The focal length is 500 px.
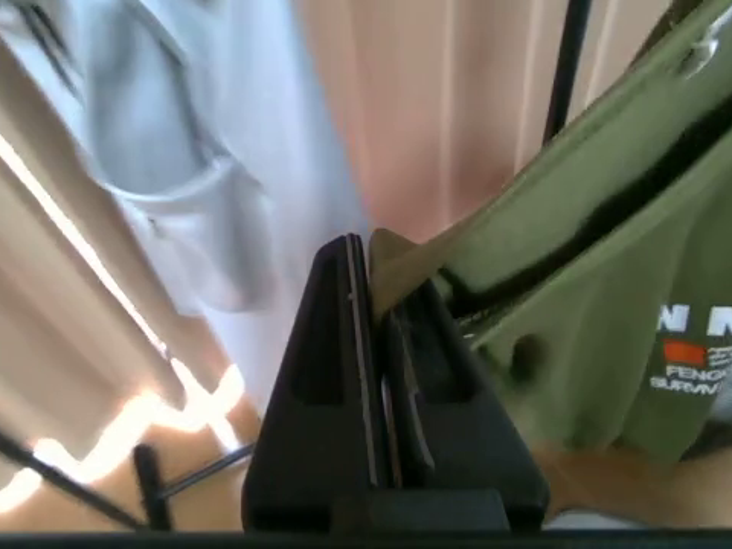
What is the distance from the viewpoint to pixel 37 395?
707 mm

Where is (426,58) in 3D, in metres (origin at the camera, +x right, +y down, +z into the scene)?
(0.077, -0.276, 0.639)

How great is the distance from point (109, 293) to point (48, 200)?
17.5 cm

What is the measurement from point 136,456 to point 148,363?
22.7 centimetres

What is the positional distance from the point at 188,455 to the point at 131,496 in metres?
0.122

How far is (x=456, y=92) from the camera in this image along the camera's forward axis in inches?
27.31

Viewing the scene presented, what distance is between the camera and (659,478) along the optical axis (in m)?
0.860

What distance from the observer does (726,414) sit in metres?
0.704

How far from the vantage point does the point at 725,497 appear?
0.825 metres

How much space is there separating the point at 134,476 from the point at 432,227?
720mm

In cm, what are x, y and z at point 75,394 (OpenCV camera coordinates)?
(-46.5, 19.2, 75.8)

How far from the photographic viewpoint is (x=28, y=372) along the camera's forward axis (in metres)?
0.679

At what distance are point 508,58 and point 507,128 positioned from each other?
0.387ft

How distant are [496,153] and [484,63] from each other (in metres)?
0.168

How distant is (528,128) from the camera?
805 millimetres

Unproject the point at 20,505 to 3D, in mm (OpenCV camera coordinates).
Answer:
(-652, 438, 881)

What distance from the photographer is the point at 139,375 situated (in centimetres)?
83.6

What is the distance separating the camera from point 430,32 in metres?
0.617
